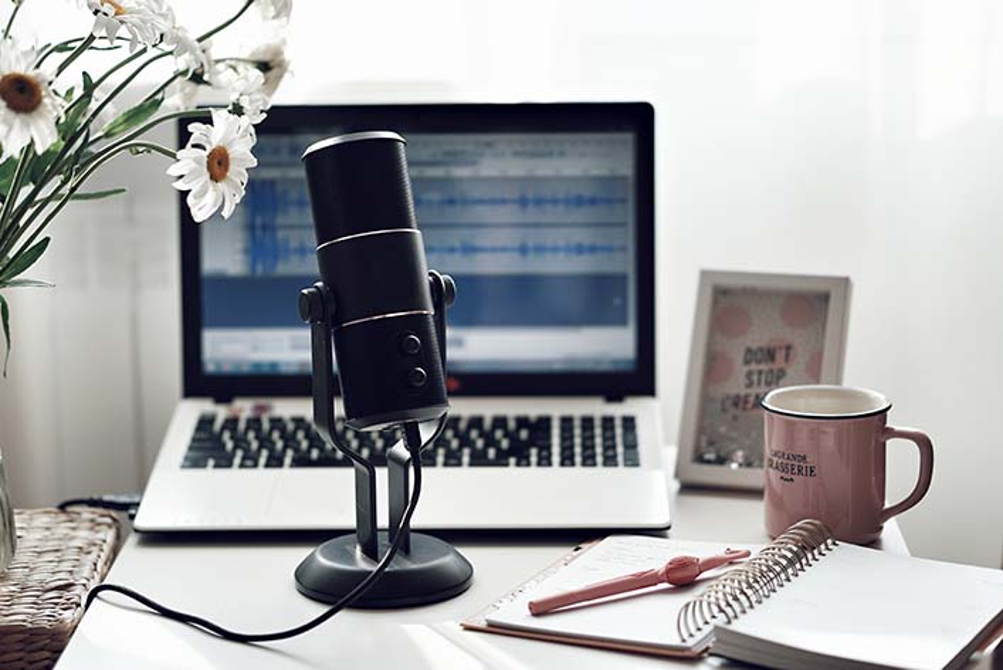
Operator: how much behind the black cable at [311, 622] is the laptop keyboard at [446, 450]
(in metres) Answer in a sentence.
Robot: The camera's distance to the laptop keyboard at [446, 450] is greater than its distance to the black cable at [311, 622] by 0.29 m.
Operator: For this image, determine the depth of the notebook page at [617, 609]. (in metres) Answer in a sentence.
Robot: The notebook page at [617, 609] appears at a camera distance of 1.27 m.
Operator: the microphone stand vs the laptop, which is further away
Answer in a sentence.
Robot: Seen from the camera, of the microphone stand and the laptop the further one is the laptop.
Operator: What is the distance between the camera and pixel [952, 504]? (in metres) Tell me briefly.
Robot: Pixel [952, 504] is at a depth of 1.67 m.
